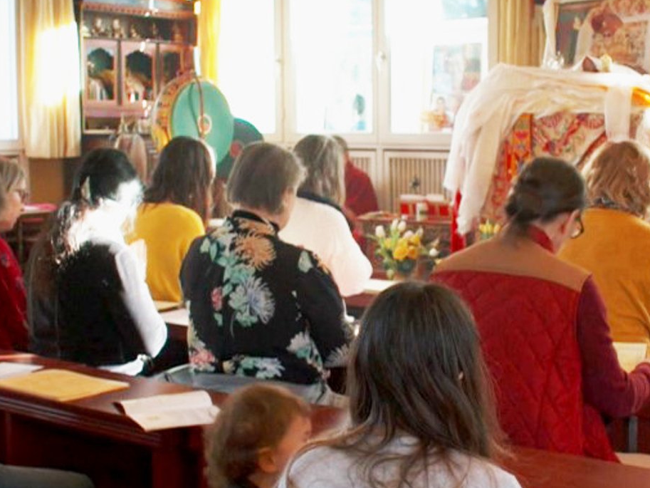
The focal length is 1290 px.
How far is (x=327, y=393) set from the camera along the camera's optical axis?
3.36 m

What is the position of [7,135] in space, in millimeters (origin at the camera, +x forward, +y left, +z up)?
(9164, 2257, 769)

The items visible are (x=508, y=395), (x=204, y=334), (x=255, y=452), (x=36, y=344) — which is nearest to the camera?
(x=255, y=452)

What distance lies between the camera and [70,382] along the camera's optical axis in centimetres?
343

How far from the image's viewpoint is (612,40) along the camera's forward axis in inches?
293

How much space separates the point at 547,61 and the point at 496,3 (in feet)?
7.79

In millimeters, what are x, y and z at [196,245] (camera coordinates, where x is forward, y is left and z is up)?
(3366, 335, -4)

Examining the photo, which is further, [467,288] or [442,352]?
[467,288]

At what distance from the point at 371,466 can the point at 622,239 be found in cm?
208

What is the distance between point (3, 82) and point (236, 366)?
6282 mm

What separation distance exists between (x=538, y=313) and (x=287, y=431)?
0.69m

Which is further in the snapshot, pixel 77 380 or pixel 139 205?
pixel 139 205

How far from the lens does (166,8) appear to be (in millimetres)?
10005

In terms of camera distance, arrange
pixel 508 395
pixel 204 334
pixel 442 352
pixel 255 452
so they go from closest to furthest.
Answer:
1. pixel 442 352
2. pixel 255 452
3. pixel 508 395
4. pixel 204 334

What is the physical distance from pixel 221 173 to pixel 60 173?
166 centimetres

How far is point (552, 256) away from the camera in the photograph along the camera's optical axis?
2.73m

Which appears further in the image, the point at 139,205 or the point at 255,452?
the point at 139,205

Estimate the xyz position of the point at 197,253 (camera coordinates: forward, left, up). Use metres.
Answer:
(3.34, 0.33, -0.02)

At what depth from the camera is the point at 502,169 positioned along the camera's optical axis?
5.88 meters

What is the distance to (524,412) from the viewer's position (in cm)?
275

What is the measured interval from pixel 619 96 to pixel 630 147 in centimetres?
206

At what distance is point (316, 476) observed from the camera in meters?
1.66

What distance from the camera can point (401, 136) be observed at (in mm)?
9400
